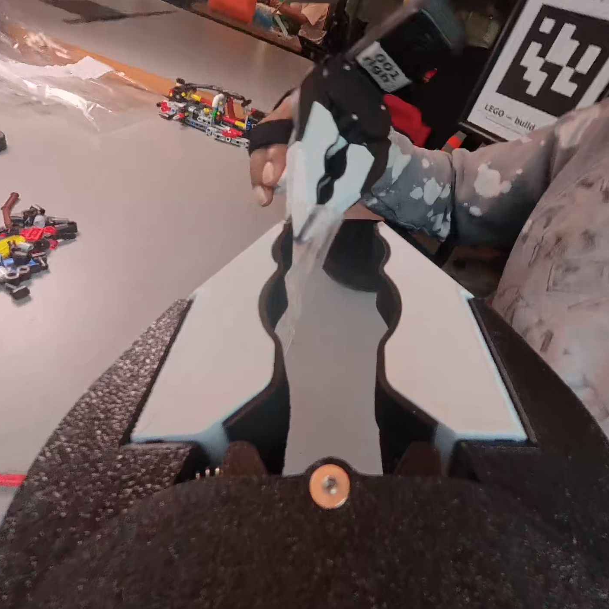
Pick the farther one: pixel x=545, y=258 or pixel x=209, y=327. Answer in a sentence.
Answer:
My answer is pixel x=545, y=258.
Which is closer to the camera if you compare pixel x=278, y=257 and pixel x=257, y=417? Answer in a sentence.
Answer:
It's pixel x=257, y=417.
What's the camera depth reading for pixel x=552, y=561? Give it in centimeters. A rough figure will do. Answer in a sentence.
Answer:
That's 5 cm.
Camera-wise, pixel x=485, y=378 or pixel x=506, y=197, which is closer? Answer in a sentence.
Answer:
Pretty sure it's pixel x=485, y=378.
What is the direct line distance between pixel x=545, y=258 and pixel x=485, y=378? Give it in centimeters. A rough figure will do. Tell me briefly.
Answer:
Roughly 29 cm.
